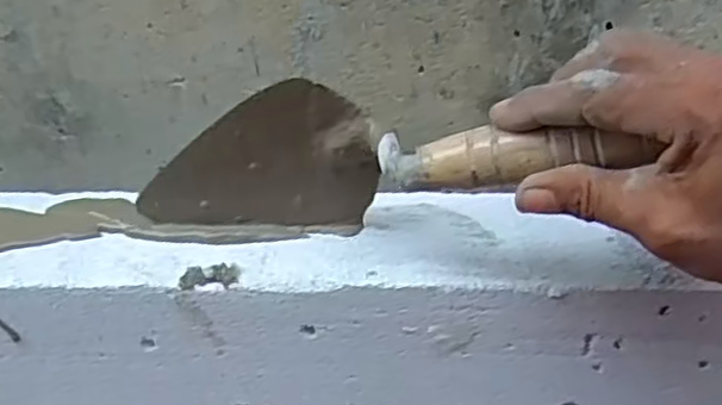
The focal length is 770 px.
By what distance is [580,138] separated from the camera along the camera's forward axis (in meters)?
0.329

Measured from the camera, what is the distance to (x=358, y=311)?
1.311ft

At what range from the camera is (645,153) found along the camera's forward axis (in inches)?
12.63

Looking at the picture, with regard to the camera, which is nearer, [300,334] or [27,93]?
[300,334]

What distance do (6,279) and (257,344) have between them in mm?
136

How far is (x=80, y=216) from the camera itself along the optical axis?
1.478ft

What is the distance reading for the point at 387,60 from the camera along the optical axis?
623 millimetres

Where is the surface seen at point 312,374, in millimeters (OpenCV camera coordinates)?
(-27, 95, 422)

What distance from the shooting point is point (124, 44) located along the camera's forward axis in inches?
24.38

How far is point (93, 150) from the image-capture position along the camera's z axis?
0.668 m

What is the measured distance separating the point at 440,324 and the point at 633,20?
337 mm

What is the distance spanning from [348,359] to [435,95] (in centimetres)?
28.9

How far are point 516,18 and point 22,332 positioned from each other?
420 mm

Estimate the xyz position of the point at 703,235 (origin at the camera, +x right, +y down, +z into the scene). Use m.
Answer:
(0.131, 0.012, 0.293)

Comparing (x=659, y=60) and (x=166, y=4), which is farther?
(x=166, y=4)

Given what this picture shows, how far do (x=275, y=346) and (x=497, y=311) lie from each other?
11.9cm

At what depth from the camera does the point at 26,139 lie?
0.662m

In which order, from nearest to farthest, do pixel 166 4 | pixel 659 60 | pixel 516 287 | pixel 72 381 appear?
pixel 659 60 < pixel 516 287 < pixel 72 381 < pixel 166 4

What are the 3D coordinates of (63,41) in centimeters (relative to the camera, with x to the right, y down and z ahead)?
(-23.9, -13.0, 61.7)

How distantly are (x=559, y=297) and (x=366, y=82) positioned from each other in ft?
0.974

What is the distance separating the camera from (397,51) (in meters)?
0.620

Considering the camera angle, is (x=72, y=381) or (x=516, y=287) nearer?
(x=516, y=287)

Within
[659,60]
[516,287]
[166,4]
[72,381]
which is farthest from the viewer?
[166,4]
